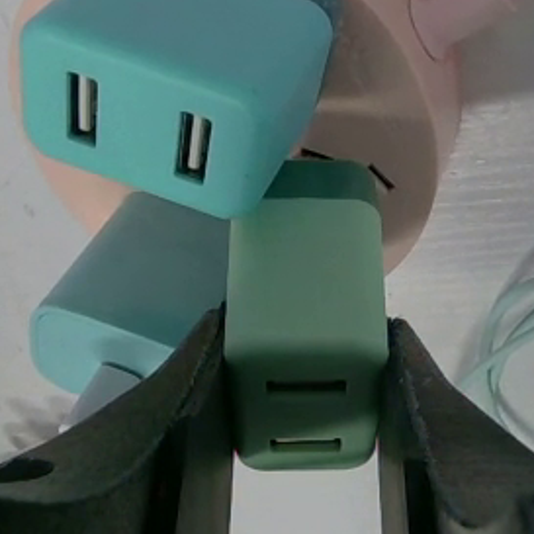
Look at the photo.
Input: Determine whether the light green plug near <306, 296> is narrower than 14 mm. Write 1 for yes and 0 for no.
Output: 0
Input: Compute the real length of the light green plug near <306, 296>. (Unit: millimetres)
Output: approx. 54 mm
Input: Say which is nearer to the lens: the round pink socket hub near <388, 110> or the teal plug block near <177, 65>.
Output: the teal plug block
